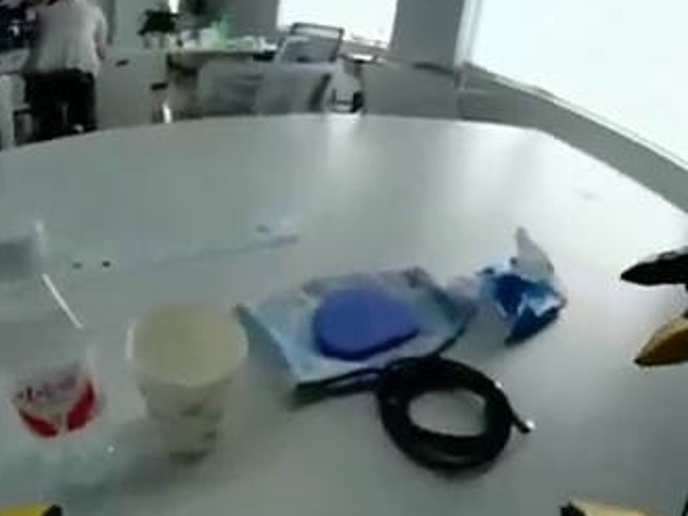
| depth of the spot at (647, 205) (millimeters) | 860 |
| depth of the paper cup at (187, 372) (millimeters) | 248 |
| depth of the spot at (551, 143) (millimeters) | 1125 |
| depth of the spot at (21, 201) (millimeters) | 557 |
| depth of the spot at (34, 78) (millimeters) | 1985 |
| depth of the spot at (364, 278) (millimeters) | 448 |
